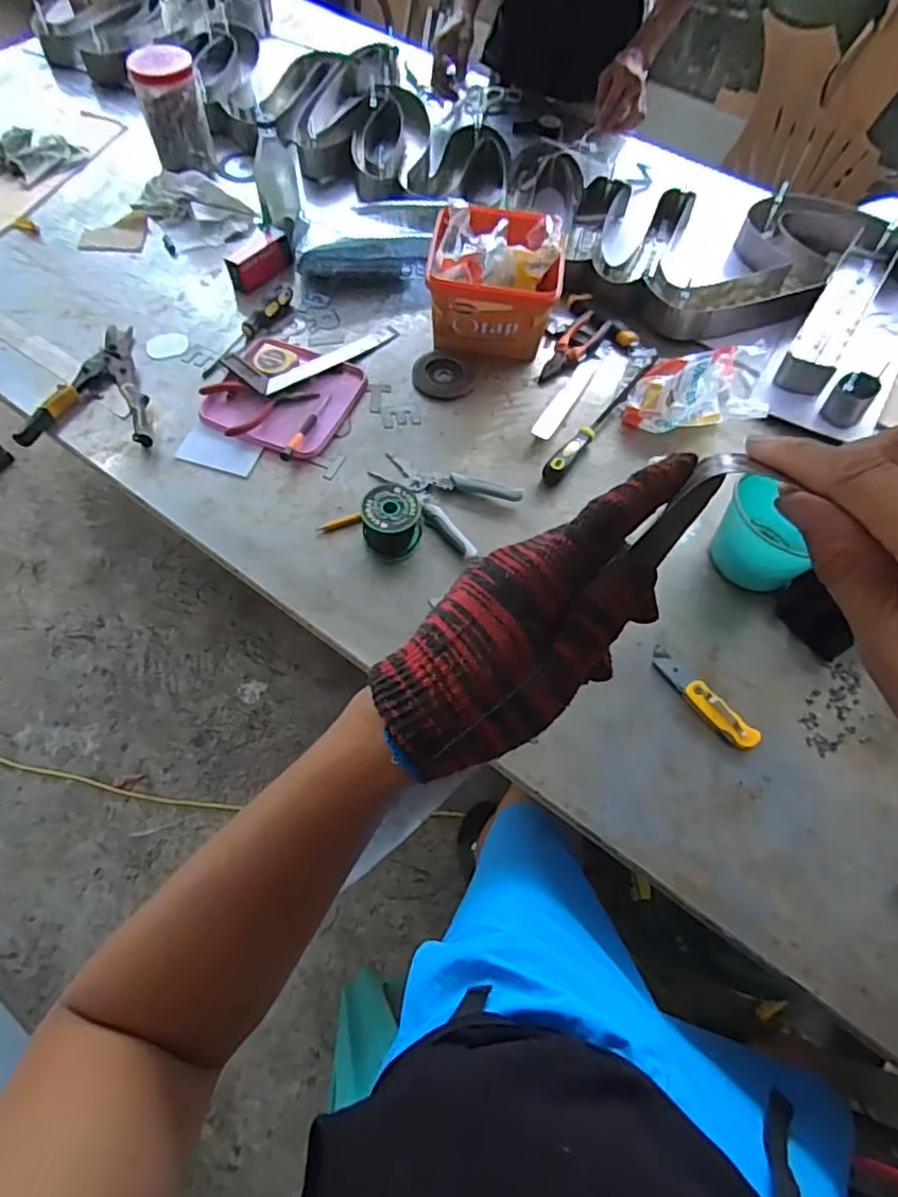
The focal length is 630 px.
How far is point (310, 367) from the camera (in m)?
0.922
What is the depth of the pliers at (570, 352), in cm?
96.3
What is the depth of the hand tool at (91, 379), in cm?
88.3
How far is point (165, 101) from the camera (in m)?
1.039
